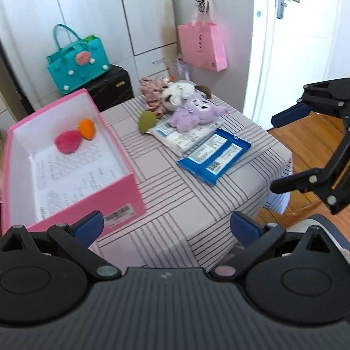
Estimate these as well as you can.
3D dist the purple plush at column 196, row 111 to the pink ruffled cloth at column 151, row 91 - 11 cm
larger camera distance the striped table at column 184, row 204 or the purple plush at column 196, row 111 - The purple plush
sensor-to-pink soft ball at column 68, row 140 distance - 40 cm
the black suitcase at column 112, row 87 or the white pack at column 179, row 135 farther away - The black suitcase
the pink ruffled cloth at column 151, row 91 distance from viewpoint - 42 cm
